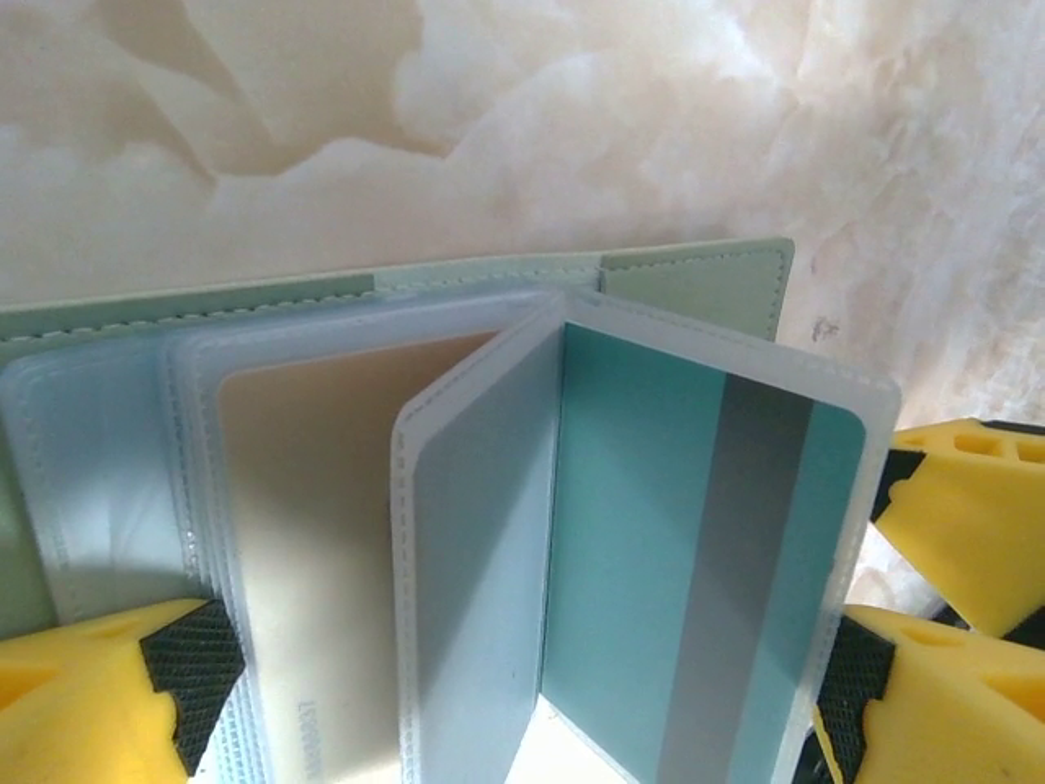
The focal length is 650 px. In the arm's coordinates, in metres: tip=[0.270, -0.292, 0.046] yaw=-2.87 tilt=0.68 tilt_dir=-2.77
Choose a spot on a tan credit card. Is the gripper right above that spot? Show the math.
Tan credit card: pixel (311, 539)
Going straight down, the gripper lands at: (471, 591)
Offset right in the image ~ -0.020 m
Offset up in the image ~ 0.012 m
Image right, in the arm's axes = (cos(yaw), sin(yaw)) = (cos(-2.87), sin(-2.87)) = (-0.963, -0.268)
Image up, in the arm's axes = (-sin(yaw), cos(yaw)) = (0.268, -0.963)
Move = offset right * image right + offset up * image up = -0.020 * (-0.963, -0.268) + 0.012 * (0.268, -0.963) = (0.022, -0.006) m
Target = tip + move = (0.270, -0.292) + (0.022, -0.006) = (0.292, -0.298) m
Length of the move = sqrt(0.022**2 + (-0.006)**2) = 0.023 m
Lined up (within 0.02 m)? 0.023 >= 0.02, so no
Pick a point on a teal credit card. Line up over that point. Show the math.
Teal credit card: pixel (686, 556)
Going straight down, the gripper lands at: (471, 591)
Offset right in the image ~ 0.029 m
Offset up in the image ~ 0.006 m
Image right, in the arm's axes = (cos(yaw), sin(yaw)) = (cos(-2.87), sin(-2.87)) = (-0.963, -0.268)
Image up, in the arm's axes = (-sin(yaw), cos(yaw)) = (0.268, -0.963)
Move = offset right * image right + offset up * image up = 0.029 * (-0.963, -0.268) + 0.006 * (0.268, -0.963) = (-0.026, -0.014) m
Target = tip + move = (0.270, -0.292) + (-0.026, -0.014) = (0.244, -0.306) m
Length of the move = sqrt((-0.026)**2 + (-0.014)**2) = 0.030 m
Lined up before the move (within 0.02 m)? 0.030 >= 0.02, so no
